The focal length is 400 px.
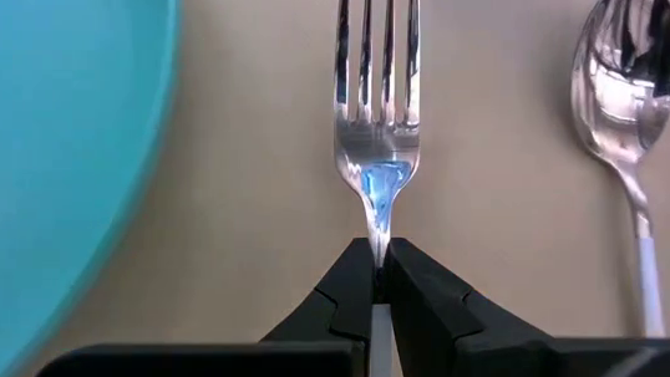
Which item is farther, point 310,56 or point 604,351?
point 310,56

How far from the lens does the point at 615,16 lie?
0.374 ft

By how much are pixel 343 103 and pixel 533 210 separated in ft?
0.226

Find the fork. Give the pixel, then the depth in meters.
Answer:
[379, 142], 0.110 meters

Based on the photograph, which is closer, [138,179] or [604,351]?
[604,351]

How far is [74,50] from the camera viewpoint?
0.437 ft

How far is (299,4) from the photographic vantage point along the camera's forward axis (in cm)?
13.5

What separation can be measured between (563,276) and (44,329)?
0.156 meters

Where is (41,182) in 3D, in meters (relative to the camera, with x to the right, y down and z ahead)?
(-0.090, -0.002, 0.127)

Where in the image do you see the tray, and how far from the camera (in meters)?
(264, 207), 0.127 meters

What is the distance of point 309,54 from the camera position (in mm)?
133

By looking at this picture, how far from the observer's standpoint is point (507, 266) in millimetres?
123

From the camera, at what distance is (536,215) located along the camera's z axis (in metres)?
0.125

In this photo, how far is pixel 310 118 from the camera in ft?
0.426

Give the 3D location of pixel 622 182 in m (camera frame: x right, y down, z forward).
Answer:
(0.090, -0.002, 0.122)

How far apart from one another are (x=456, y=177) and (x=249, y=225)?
0.067 meters

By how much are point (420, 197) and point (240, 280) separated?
61 mm

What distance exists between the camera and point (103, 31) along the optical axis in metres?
0.133
